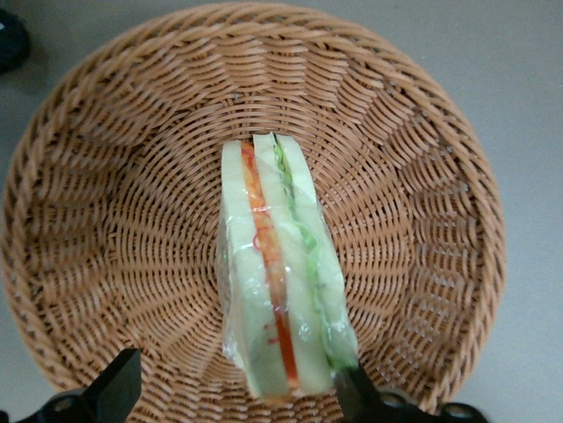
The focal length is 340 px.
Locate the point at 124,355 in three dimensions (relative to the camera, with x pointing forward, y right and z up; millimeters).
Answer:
(132, -62, -55)

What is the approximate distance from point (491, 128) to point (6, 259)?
0.315 metres

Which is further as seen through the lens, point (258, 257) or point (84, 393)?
point (258, 257)

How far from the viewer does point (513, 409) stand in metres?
0.281

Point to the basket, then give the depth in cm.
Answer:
(114, 220), 23.1 cm

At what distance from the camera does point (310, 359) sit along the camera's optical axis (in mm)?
142

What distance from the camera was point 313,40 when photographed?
0.564ft

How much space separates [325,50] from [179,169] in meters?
0.118

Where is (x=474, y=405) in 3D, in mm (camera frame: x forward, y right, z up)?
(281, 158, -157)

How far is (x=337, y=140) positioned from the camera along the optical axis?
22.2cm

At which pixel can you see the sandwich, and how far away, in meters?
(283, 300), 0.148 meters

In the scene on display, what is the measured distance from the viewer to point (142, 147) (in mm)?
226

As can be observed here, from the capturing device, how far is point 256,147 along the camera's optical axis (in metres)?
0.206

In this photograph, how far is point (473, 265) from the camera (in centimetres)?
20.1

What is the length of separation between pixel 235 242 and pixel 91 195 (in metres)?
0.119

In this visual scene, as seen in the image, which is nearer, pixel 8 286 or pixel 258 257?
pixel 258 257

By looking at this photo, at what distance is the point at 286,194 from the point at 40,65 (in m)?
0.191

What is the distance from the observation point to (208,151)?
8.86 inches

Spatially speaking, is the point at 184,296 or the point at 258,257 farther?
the point at 184,296
